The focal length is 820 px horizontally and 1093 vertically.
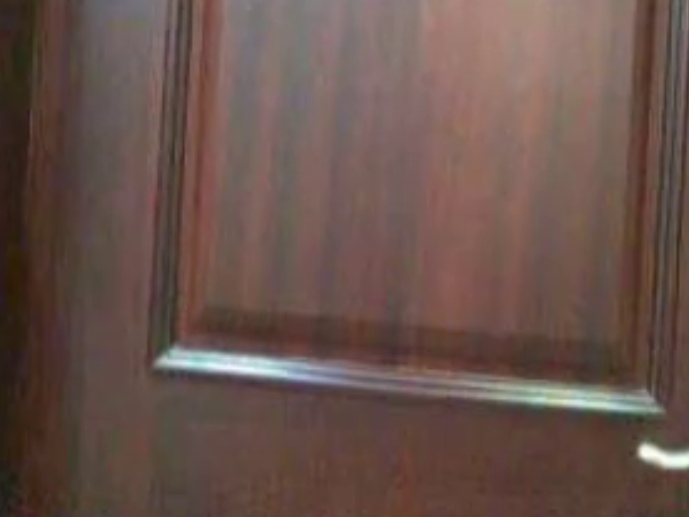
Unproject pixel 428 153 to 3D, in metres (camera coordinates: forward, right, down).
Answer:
(0.683, 0.071, -0.065)

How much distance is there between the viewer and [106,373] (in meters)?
0.700

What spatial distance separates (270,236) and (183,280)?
3.12 inches

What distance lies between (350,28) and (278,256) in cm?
15.5

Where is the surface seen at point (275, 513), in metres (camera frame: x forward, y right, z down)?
(0.682, -0.057, 0.161)

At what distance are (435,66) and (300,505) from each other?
29.8 centimetres

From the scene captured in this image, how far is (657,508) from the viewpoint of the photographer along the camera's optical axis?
2.128 feet

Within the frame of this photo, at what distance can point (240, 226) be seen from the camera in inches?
27.39

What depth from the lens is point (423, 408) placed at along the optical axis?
0.673m

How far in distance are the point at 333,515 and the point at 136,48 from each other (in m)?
0.339

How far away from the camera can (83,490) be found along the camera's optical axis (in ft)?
2.288

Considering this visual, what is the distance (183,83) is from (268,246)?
0.126 metres

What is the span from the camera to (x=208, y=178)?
0.700 m

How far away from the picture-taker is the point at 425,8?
688mm

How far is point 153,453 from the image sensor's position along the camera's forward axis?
69.4 centimetres

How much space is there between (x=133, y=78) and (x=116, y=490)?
0.858ft

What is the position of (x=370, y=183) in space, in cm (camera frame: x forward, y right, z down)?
(68.6, 2.3, -4.6)

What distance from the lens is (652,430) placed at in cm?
65.2
